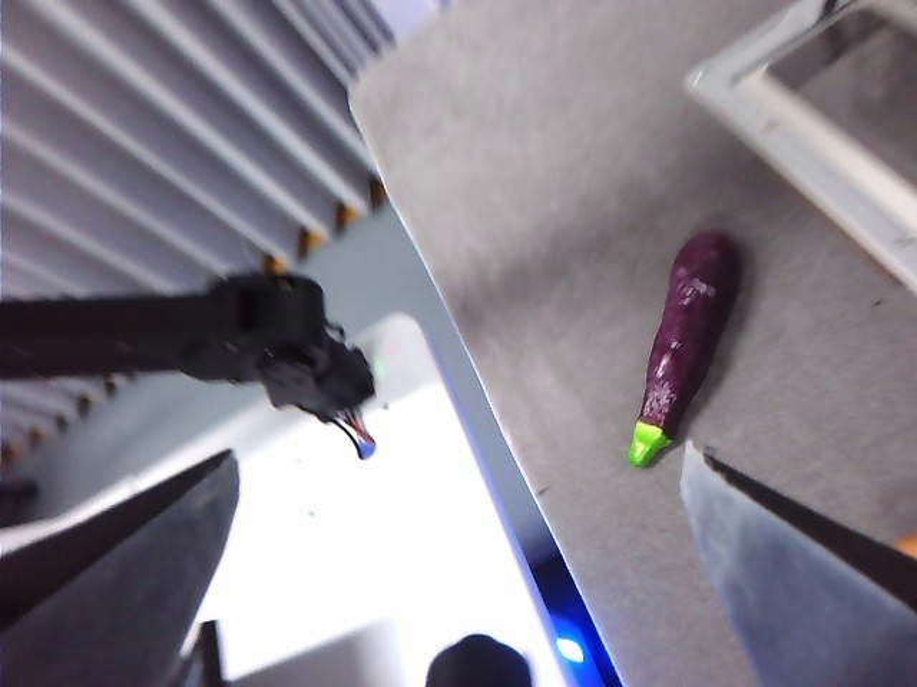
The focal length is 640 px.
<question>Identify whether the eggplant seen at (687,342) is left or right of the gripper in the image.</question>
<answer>For the eggplant seen at (687,342), it's right.</answer>
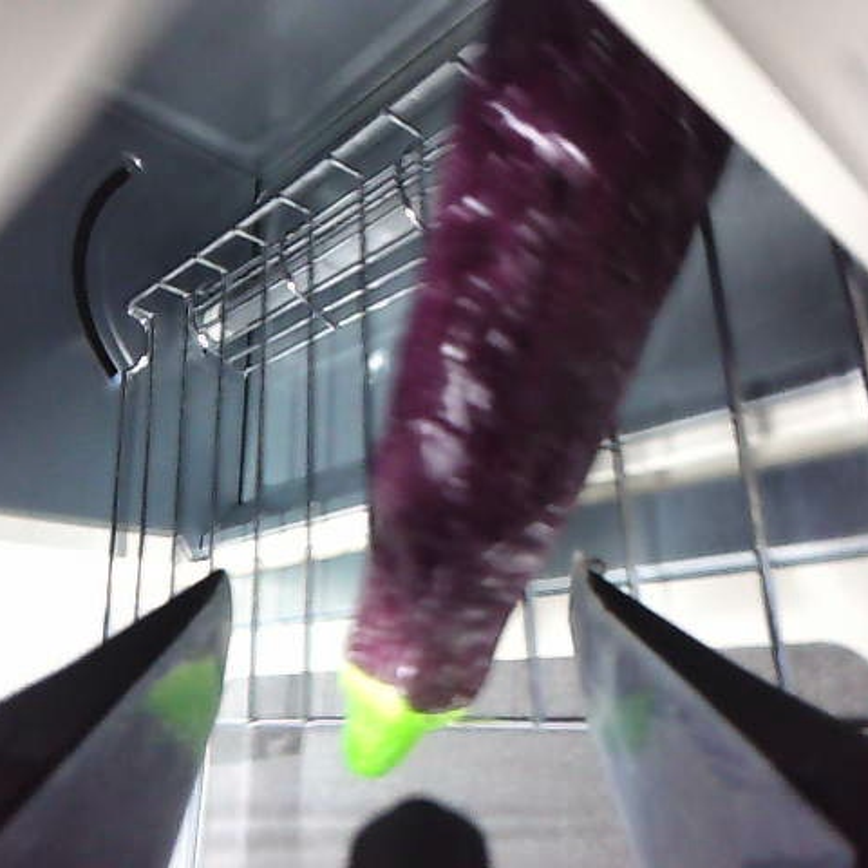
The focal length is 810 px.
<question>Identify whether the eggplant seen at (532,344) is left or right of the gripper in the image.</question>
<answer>For the eggplant seen at (532,344), it's right.</answer>
